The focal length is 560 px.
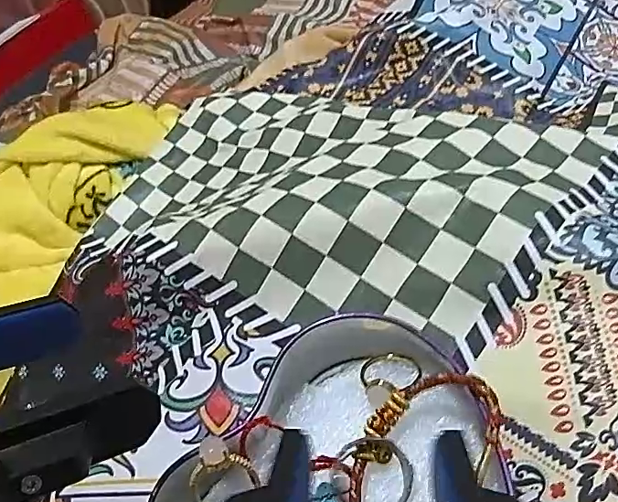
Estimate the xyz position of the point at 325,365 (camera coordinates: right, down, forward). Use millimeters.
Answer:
(5, 34, 168)

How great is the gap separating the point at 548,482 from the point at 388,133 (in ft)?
0.530

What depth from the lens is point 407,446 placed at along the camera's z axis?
0.473 feet

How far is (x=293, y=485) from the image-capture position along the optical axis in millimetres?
95

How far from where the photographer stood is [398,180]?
0.207 meters

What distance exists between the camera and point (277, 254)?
20.9 cm

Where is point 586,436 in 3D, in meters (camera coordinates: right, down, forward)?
(0.081, 0.053, 0.144)

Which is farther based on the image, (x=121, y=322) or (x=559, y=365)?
(x=121, y=322)

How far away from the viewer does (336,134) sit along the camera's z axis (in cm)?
27.9

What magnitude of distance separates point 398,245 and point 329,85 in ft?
0.835

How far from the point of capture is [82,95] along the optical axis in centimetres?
76.4

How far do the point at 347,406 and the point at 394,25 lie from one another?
0.344 m

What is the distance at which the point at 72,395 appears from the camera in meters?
0.117

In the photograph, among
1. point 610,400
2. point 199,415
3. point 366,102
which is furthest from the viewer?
point 366,102

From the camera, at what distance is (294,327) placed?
204 mm

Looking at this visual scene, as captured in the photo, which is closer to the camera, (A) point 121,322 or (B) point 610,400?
(B) point 610,400

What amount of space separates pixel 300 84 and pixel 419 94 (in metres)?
0.094

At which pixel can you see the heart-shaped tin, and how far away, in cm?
[291,365], 16.5 cm
